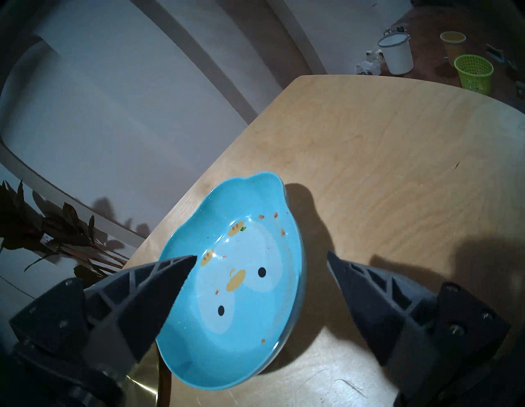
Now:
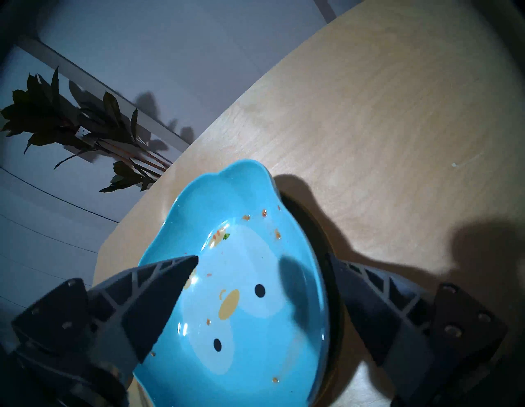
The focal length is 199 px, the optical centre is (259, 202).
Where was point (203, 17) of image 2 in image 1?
[146, 131]
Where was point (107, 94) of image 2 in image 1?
[66, 204]
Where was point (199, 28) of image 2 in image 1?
[144, 141]
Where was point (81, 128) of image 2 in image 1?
[45, 235]
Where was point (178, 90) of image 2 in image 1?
[131, 194]
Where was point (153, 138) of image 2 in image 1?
[109, 239]
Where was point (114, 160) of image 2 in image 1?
[75, 262]
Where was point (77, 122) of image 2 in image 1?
[41, 228]
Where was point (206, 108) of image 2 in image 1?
[158, 205]
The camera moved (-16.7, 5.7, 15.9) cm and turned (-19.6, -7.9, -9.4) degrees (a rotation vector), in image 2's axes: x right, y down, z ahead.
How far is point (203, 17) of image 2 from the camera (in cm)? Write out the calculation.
Same point in image 1: (146, 131)
Lens distortion: too large to triangulate
Depth ≈ 100.6 cm
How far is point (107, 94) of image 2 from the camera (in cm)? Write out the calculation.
Same point in image 1: (66, 204)
Lens distortion: too large to triangulate
Depth ≈ 95.8 cm
